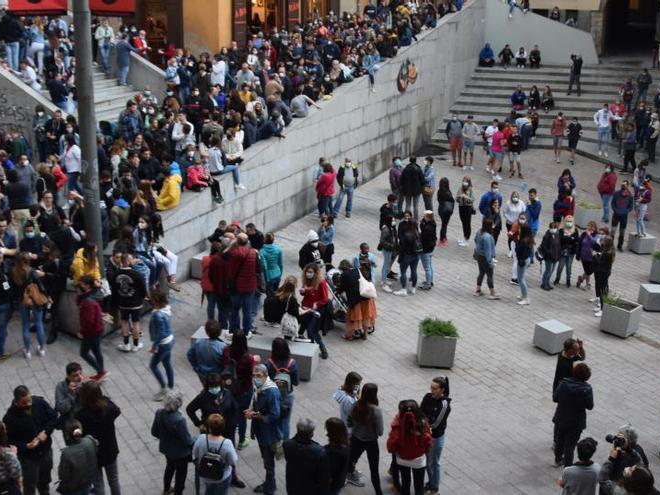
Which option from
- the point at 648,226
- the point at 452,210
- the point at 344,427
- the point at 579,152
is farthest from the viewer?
the point at 579,152

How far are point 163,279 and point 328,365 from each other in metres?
3.13

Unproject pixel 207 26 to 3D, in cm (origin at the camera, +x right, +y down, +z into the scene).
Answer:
(-361, -651, 2873)

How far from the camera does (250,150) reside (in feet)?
66.5

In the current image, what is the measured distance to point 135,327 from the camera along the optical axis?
13732 millimetres

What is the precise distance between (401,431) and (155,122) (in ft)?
37.5

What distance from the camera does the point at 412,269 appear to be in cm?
1743

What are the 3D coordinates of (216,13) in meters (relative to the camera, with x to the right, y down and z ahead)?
(-3.32, -6.86, 28.57)

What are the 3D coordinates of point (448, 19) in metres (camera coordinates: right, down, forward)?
(3.95, -7.60, 32.24)

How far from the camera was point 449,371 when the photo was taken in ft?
47.2

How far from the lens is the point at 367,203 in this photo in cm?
2431

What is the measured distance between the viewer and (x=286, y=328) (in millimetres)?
13423

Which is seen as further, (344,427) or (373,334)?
(373,334)

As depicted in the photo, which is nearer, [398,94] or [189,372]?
[189,372]

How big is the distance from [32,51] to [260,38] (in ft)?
22.6

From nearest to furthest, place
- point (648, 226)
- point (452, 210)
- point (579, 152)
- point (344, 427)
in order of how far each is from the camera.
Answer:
point (344, 427) → point (452, 210) → point (648, 226) → point (579, 152)

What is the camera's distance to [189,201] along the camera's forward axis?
17.4 meters

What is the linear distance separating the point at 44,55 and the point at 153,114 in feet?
12.9

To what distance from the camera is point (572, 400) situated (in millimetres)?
10688

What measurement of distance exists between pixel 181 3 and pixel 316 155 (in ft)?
27.3

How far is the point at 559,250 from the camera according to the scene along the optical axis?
18.1m

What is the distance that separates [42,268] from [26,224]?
47.7 inches

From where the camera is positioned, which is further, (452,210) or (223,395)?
(452,210)
